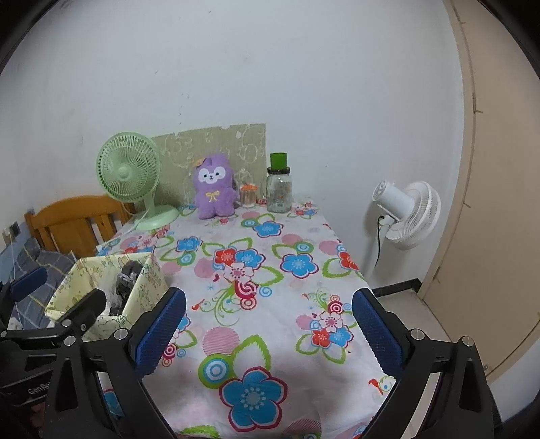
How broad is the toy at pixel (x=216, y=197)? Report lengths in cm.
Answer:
12.6 cm
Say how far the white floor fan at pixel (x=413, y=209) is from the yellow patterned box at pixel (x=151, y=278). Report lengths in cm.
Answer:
About 81.5 cm.
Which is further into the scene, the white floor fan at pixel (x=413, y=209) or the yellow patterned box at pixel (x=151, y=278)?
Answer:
The farther one is the white floor fan.
